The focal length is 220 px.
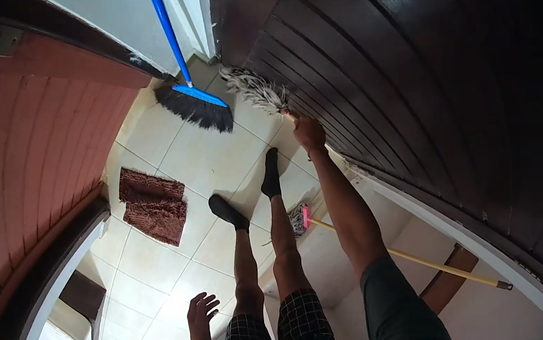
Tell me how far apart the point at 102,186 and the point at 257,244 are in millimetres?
943

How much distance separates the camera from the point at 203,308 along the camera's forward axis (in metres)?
0.425

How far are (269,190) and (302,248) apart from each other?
0.432m

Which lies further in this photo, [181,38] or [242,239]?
[242,239]

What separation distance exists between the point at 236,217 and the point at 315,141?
707 millimetres

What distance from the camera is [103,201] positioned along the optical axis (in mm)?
865

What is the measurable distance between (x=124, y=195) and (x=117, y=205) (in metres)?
0.127

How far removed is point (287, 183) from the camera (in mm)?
1537

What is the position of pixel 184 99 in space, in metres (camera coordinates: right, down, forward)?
(-0.389, -0.317, 0.870)

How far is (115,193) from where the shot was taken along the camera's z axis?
2.985 feet

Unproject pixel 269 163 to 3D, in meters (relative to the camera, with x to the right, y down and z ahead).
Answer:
(-0.009, -0.033, 1.027)

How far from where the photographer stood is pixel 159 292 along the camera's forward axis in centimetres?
119.4

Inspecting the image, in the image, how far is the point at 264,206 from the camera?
44.76 inches

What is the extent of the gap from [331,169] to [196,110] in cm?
69.6

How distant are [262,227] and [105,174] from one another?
93.5 centimetres

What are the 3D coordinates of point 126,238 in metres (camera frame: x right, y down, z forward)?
(-0.852, 0.394, 0.997)

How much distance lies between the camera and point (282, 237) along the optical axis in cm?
79.2

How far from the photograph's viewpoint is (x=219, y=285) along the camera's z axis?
1244 millimetres

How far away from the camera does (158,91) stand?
2.762ft
